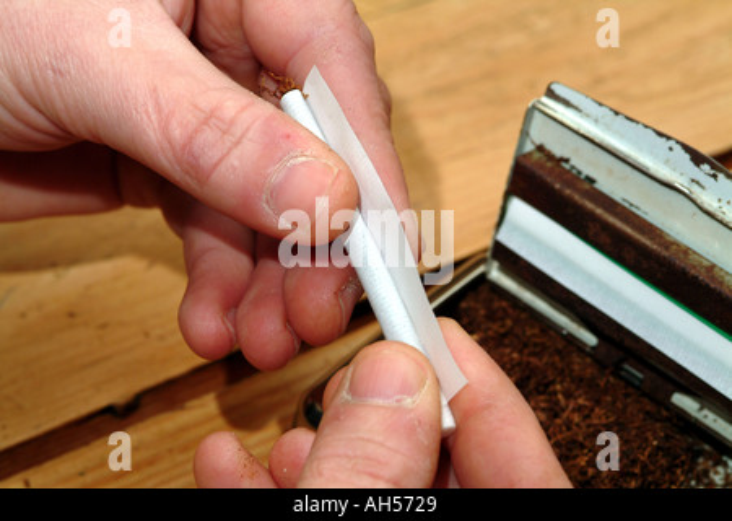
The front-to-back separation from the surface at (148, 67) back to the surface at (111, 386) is 60 mm.
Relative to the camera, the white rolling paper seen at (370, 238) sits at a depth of 204 mm.
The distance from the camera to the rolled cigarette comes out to 203 mm.
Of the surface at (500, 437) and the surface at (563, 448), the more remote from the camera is the surface at (563, 448).
